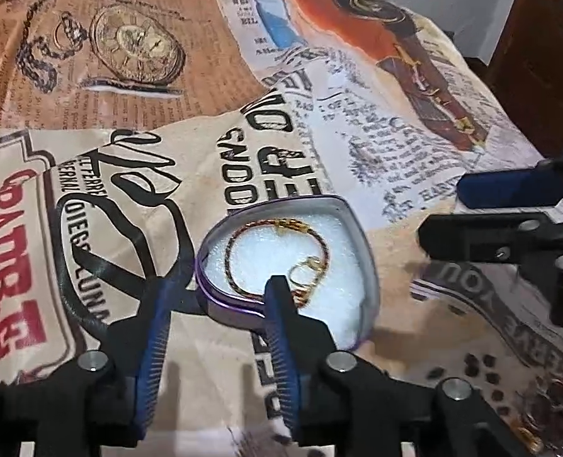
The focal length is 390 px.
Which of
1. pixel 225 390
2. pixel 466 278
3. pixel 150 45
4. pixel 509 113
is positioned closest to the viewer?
pixel 225 390

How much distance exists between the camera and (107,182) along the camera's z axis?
9.80 inches

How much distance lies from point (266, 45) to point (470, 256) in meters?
0.509

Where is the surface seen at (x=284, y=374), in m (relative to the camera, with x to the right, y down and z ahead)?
(0.002, 0.035, 0.089)

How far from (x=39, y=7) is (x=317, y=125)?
0.357 m

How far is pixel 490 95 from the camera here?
0.535m

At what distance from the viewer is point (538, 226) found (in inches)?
4.25

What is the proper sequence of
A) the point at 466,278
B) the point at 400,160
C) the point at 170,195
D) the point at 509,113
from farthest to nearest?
the point at 509,113
the point at 400,160
the point at 170,195
the point at 466,278

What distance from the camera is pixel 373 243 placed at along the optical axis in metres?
0.262

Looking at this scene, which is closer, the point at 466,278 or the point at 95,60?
the point at 466,278

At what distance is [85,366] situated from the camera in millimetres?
74

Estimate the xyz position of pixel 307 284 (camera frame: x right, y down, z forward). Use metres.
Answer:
(0.014, 0.031, 0.211)

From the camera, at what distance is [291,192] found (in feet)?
0.886

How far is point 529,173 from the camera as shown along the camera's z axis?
5.89 inches

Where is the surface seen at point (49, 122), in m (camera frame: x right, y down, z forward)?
(-0.241, -0.109, 0.342)

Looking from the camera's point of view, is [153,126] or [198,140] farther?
[153,126]

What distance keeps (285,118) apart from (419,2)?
1.667 meters

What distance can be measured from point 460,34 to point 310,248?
6.915ft

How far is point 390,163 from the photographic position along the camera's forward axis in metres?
0.305

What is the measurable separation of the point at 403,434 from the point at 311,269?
0.147m

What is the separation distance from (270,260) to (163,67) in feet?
1.111

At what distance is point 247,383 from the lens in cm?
19.3

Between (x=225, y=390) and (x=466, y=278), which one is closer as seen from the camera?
(x=225, y=390)
